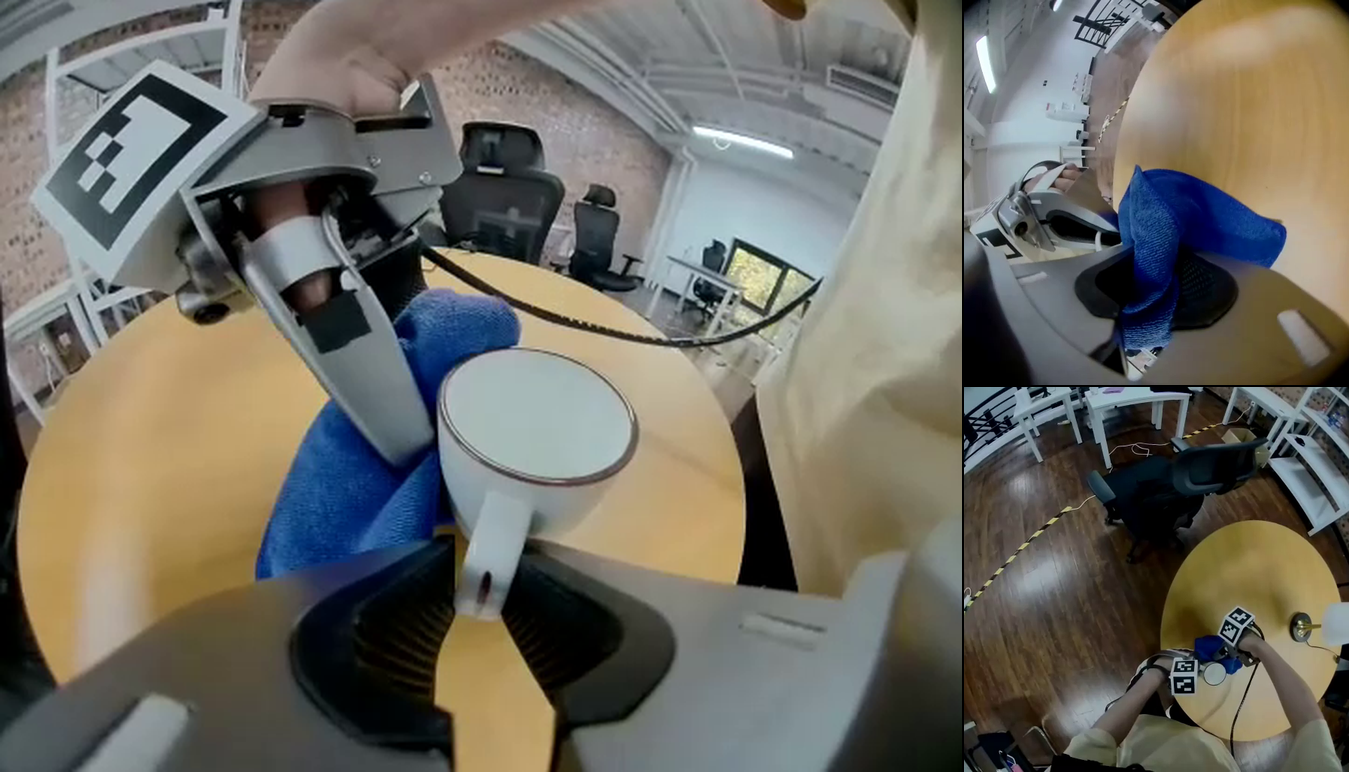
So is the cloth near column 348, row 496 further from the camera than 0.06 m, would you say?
yes
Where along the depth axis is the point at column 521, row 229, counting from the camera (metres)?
About 0.962 m from the camera.
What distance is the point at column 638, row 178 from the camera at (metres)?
Maybe 3.279 m.
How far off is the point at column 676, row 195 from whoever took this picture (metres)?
Close to 3.478 m.
